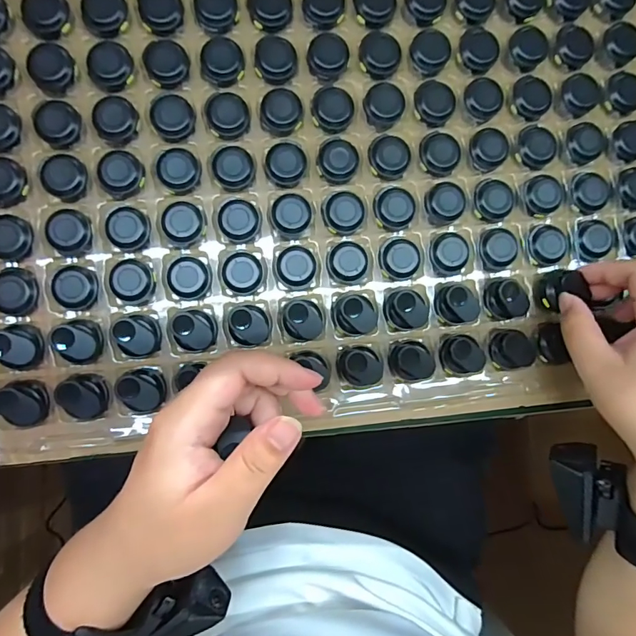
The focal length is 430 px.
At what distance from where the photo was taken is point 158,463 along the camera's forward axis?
0.612 feet

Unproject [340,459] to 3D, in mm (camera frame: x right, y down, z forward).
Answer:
(22, 151, 461)

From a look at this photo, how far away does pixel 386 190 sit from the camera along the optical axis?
0.315 metres

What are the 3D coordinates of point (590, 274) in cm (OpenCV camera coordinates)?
(18.4, -2.9, 30.3)

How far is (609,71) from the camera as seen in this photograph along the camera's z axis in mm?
340

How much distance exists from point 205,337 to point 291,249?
8.5cm

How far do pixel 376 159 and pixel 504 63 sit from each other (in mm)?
122

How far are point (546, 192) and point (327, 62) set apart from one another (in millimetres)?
184

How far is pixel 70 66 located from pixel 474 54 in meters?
0.283

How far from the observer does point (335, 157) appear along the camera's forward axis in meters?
0.307

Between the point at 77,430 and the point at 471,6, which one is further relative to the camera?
the point at 471,6

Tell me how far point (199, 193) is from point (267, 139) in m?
0.061

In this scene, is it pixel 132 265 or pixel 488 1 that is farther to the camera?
pixel 488 1

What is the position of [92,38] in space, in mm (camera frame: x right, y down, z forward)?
(-151, -186, 288)

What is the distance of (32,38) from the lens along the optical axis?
284mm

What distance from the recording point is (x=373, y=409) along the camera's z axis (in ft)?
1.032

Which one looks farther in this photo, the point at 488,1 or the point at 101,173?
the point at 488,1

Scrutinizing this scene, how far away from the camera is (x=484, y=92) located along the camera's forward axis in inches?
12.82

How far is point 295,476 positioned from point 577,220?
0.329m

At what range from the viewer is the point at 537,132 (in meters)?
0.328

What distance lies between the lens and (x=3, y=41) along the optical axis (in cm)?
28.0
